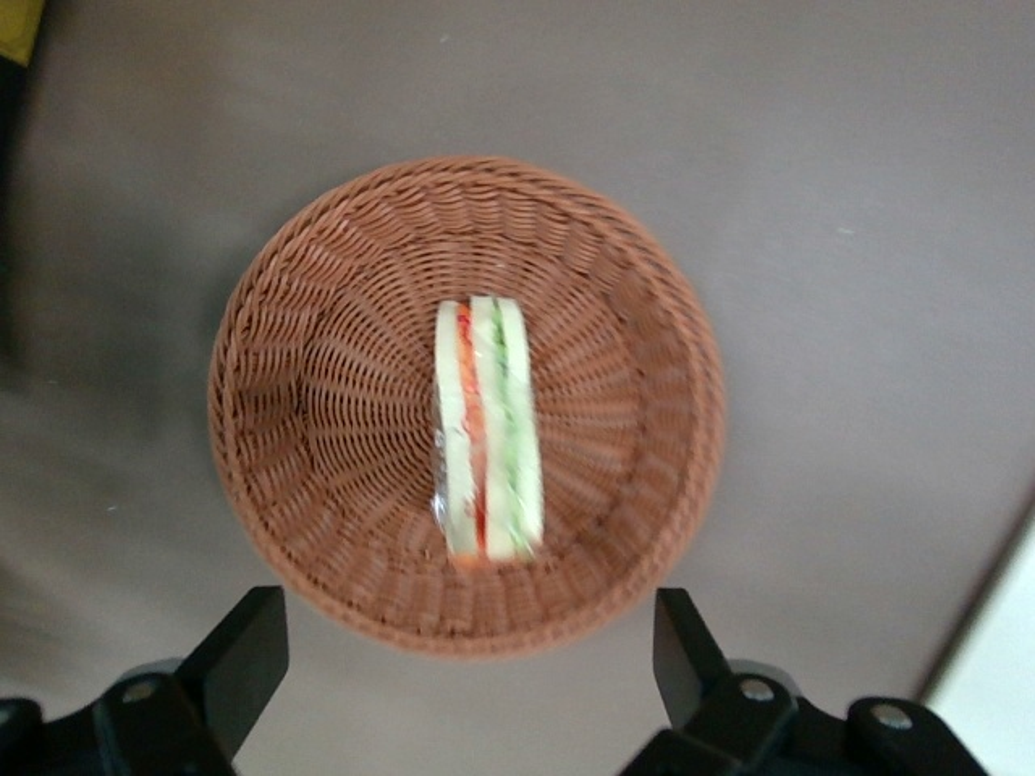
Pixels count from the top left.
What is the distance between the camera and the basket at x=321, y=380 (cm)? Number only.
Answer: 39.9
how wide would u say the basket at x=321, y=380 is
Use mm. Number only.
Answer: 293
